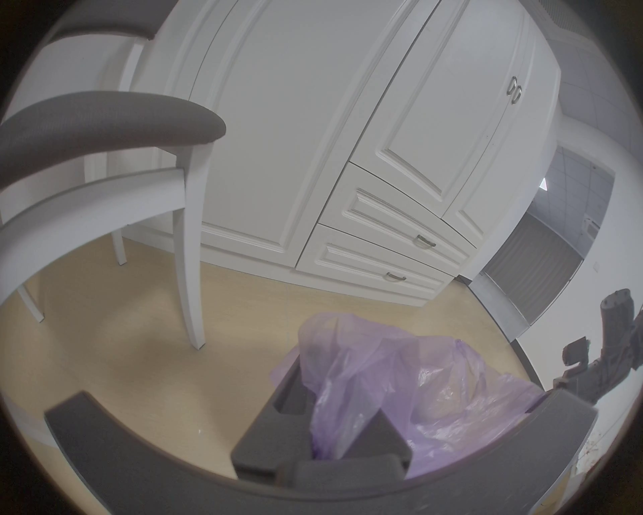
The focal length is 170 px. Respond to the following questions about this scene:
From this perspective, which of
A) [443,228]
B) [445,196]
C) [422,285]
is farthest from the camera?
[422,285]

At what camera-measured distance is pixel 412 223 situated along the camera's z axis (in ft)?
1.726

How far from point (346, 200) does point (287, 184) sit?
0.526 feet

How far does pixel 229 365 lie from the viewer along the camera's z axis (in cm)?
33.0

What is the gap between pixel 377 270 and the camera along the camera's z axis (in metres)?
0.637

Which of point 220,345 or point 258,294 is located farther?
point 258,294

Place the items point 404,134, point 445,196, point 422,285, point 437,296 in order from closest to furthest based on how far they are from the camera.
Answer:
point 404,134 < point 445,196 < point 422,285 < point 437,296

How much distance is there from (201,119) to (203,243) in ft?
1.500

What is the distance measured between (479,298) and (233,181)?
8.987 ft

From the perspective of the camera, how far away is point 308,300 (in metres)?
0.607

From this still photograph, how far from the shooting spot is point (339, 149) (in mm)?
366

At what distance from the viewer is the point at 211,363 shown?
1.022 ft

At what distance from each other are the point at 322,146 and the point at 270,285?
45.3cm

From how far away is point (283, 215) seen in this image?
1.486ft

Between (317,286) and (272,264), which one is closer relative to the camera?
(272,264)

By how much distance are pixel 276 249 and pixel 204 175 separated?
14.94 inches

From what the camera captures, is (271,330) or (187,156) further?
(271,330)

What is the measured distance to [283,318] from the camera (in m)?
0.501

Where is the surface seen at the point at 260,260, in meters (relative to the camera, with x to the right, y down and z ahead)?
(-0.196, 0.007, 0.541)

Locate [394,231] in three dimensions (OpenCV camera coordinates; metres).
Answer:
(0.237, -0.087, 0.537)

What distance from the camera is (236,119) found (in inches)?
11.35

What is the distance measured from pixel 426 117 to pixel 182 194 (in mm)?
539

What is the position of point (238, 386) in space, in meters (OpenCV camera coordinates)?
(-0.180, 0.278, 0.302)
